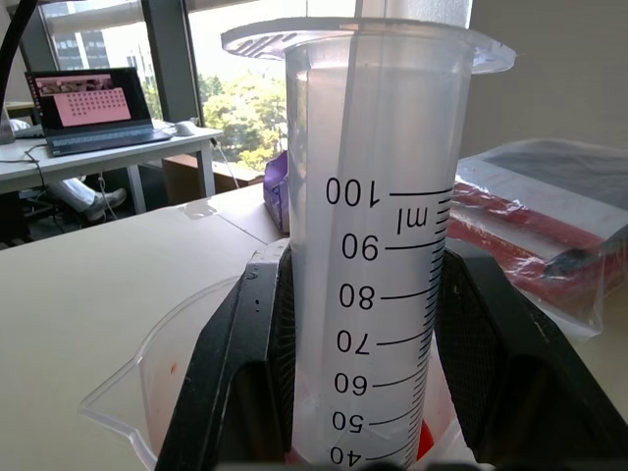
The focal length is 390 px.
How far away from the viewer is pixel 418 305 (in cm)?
7.8

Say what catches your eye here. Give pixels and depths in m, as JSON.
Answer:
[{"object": "barrel", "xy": [378, 246], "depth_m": 0.072}]

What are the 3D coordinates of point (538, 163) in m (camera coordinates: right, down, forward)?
(0.246, -0.079, 0.417)

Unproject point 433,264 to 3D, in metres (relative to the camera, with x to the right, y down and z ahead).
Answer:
(0.024, 0.006, 0.077)

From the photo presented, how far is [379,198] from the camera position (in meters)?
0.069

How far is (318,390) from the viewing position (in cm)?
8.8

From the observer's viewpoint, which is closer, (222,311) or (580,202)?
(222,311)

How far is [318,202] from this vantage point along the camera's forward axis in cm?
7.4

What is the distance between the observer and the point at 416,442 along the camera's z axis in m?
0.095

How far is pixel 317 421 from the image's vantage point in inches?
3.55

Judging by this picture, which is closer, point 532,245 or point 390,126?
point 390,126

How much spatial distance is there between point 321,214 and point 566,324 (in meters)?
0.248

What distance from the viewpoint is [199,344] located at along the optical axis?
0.064 meters

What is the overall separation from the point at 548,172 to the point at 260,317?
420mm

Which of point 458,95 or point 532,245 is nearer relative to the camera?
point 458,95

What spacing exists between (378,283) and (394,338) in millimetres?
13

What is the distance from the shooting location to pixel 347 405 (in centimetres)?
8.5
